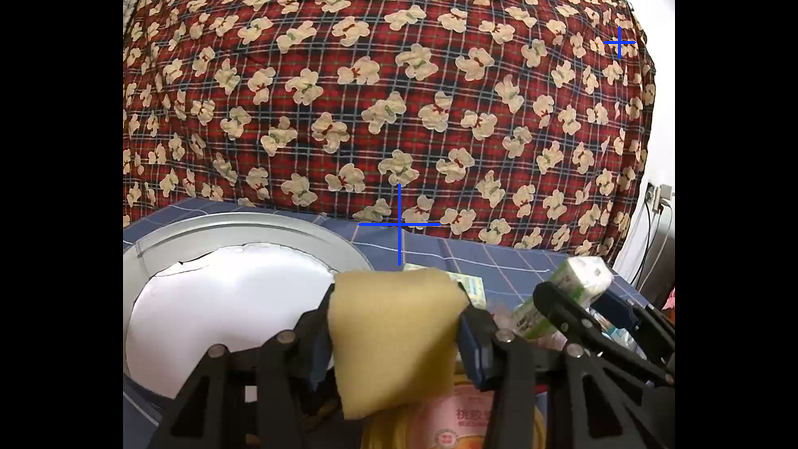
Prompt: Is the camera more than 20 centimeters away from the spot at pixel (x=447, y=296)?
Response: no

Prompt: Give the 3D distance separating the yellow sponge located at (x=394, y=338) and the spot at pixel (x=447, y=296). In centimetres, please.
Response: 2.7 centimeters

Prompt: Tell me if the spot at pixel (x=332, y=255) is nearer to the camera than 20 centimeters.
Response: no

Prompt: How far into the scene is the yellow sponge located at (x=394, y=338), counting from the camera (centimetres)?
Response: 9.1 centimeters

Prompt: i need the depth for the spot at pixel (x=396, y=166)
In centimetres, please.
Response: 45.4 centimeters

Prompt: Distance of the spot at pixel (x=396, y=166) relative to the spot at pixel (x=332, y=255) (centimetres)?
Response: 23.8 centimeters

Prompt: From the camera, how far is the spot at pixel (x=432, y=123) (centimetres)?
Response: 42.5 centimeters

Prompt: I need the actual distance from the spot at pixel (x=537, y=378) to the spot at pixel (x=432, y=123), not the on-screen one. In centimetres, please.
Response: 43.4 centimeters

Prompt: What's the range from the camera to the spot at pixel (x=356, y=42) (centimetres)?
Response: 35.1 centimeters

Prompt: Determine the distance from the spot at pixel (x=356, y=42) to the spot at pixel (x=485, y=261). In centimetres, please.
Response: 47.0 centimeters

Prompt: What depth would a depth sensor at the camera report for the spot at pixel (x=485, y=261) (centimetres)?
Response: 43.9 centimeters

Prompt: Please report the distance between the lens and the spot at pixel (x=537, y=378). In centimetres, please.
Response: 6.2 centimeters

